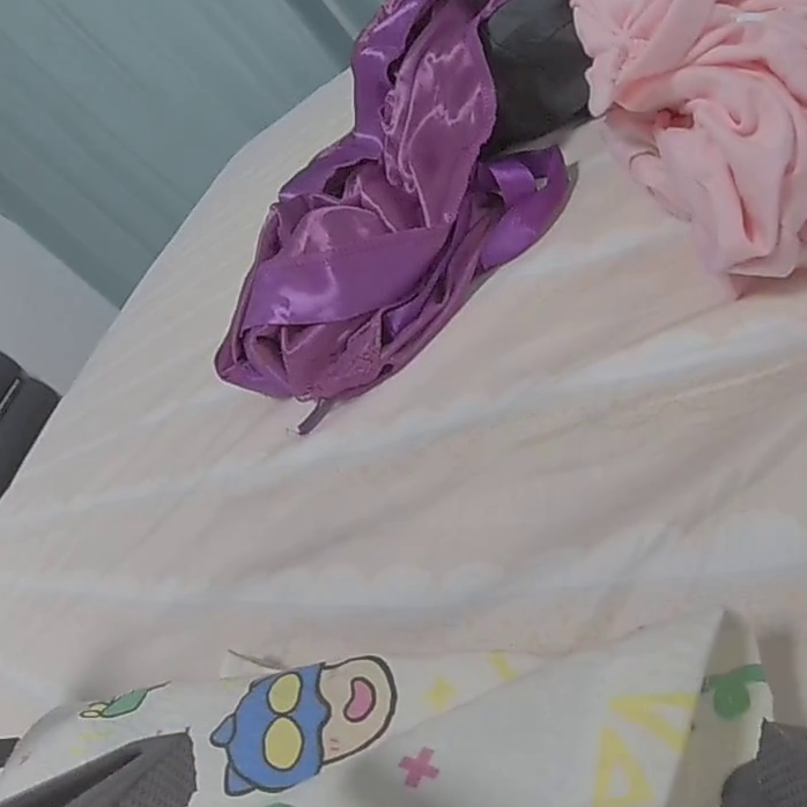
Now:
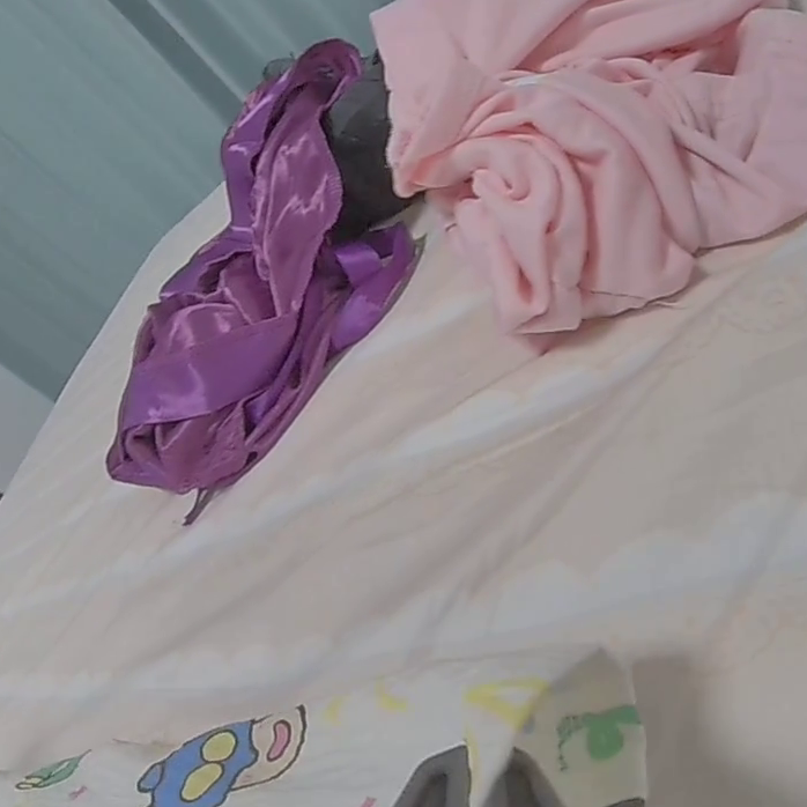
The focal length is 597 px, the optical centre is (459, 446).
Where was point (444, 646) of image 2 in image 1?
[645, 584]
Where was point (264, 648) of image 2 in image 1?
[414, 569]
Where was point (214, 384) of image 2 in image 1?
[351, 290]
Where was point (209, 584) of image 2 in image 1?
[336, 498]
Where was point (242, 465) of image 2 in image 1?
[374, 377]
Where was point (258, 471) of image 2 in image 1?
[392, 384]
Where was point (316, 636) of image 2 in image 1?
[482, 562]
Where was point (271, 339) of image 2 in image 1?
[418, 249]
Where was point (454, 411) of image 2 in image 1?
[640, 344]
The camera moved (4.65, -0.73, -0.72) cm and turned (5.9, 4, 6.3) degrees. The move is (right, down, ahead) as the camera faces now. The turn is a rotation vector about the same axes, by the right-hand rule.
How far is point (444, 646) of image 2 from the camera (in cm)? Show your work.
In image 1: (645, 584)
Lens distortion: small
Corrected for the turn = (645, 584) rotated by (-5.9, -4, -6.3) degrees = (622, 628)
Shift in x = 622 − 444 = 178 px
Pixels from centre = 622 − 459 = 163 px
Depth = (focal length × move right − pixels from centre × move ahead) ÷ shift = (597 × 4.65 − 163 × (-0.72)) ÷ 178 = (2776.05 − (-117.36)) ÷ 178 = 2893.41 ÷ 178 = 16.3 cm
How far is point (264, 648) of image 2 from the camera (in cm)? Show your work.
In image 1: (414, 569)
Lens distortion: too large to triangulate
Estimated depth ≈ 20.1 cm
